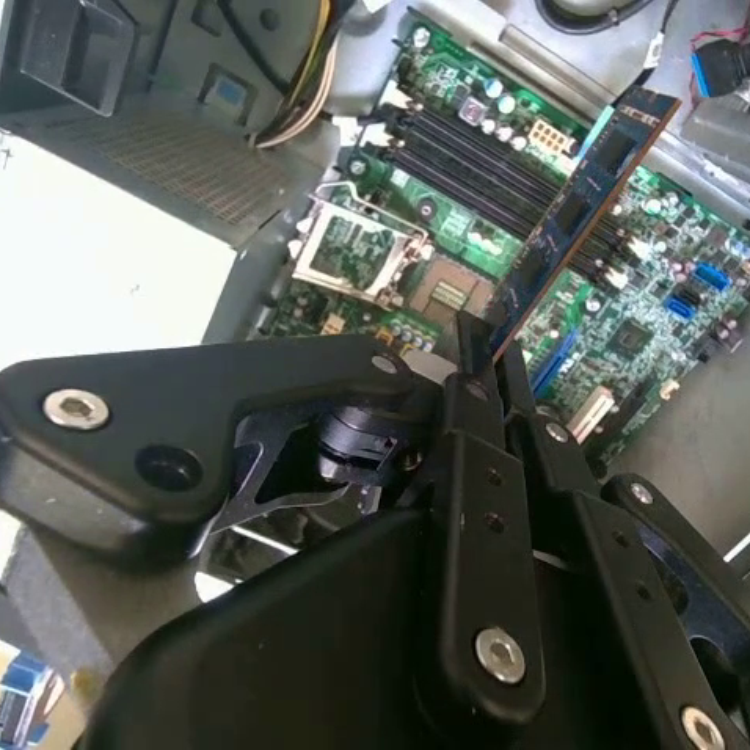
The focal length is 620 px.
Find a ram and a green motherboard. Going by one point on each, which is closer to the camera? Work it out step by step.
Ram: at (586, 200), depth: about 13.9 cm
Green motherboard: at (648, 334), depth: about 38.4 cm
Depths: 13.9 < 38.4
Closer to the camera: ram
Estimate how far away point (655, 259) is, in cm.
36.1
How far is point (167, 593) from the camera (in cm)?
6.6
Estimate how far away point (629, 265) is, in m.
0.344
